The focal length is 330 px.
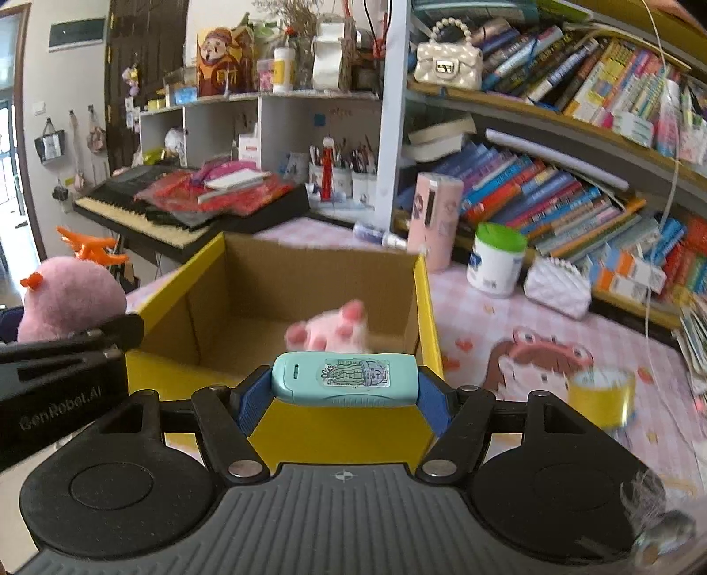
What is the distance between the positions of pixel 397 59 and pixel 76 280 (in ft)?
2.00

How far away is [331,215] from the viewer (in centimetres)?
79.6

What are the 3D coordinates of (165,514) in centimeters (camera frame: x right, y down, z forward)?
(-2.9, 3.6, 3.9)

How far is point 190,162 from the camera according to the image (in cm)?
104.1

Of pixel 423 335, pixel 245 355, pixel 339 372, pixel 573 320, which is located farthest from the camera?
pixel 573 320

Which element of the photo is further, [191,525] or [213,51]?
[213,51]

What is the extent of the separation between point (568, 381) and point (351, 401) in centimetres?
37.1

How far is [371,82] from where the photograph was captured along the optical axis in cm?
63.5

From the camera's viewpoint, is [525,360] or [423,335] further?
[525,360]

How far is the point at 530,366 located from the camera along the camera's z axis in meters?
0.37

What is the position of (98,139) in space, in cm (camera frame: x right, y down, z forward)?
(-178.3, -113.3, 172.8)

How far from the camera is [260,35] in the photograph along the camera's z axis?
764mm

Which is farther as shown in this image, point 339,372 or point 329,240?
point 329,240

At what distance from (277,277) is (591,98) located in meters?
0.64

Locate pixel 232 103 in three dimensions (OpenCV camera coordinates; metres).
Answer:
(-0.417, -0.730, 1.066)

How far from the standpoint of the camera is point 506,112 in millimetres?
533

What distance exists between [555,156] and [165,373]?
25.88 inches

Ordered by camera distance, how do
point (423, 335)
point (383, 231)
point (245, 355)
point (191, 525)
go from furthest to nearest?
point (383, 231) > point (245, 355) > point (423, 335) > point (191, 525)

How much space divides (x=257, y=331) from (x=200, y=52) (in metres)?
0.88

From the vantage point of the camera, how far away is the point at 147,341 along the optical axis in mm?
240

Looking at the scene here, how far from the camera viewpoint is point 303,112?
35.76 inches

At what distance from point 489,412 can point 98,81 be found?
9.204 ft

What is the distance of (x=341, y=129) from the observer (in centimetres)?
93.0
